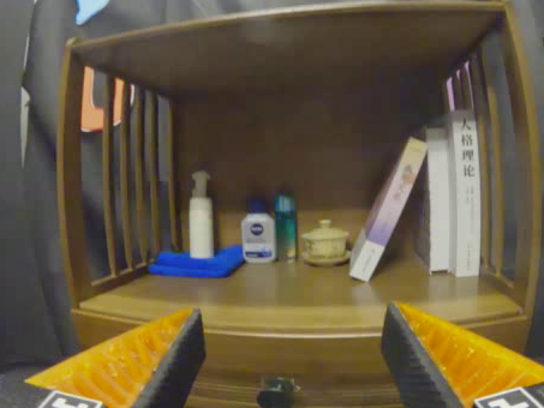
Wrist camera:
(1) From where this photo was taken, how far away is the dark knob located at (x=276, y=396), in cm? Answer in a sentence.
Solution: From where the picture was taken, the dark knob located at (x=276, y=396) is about 34.7 cm away.
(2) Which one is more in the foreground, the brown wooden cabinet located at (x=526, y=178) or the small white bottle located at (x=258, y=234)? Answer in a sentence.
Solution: Weighing the brown wooden cabinet located at (x=526, y=178) against the small white bottle located at (x=258, y=234) for camera distance, the nearer is the brown wooden cabinet.
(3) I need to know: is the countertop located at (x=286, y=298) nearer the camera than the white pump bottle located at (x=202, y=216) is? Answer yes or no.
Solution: Yes
